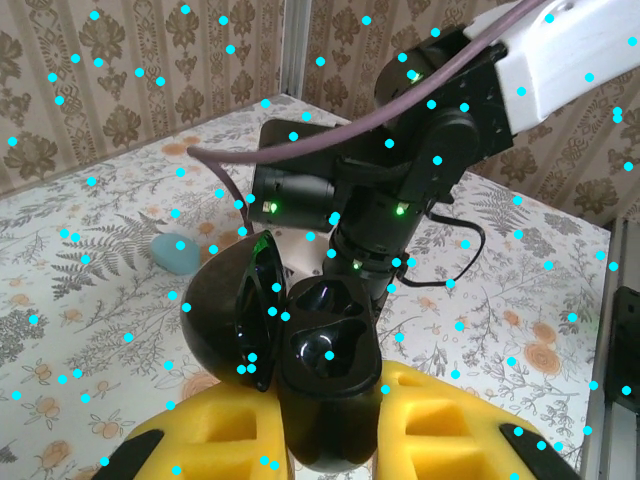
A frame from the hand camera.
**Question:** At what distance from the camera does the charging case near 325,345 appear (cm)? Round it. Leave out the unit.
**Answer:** 8

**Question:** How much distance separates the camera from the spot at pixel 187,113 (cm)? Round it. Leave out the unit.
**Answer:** 74

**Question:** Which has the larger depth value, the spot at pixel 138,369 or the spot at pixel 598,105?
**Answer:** spot at pixel 598,105

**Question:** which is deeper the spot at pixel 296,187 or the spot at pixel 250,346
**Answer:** spot at pixel 296,187

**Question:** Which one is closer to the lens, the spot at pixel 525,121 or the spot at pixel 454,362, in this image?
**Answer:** spot at pixel 525,121

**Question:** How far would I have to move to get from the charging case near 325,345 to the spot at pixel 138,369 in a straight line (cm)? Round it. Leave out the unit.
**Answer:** 34

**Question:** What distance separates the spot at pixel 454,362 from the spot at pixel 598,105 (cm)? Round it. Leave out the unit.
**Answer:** 51

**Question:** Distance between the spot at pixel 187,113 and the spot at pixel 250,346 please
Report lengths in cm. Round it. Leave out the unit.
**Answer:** 76

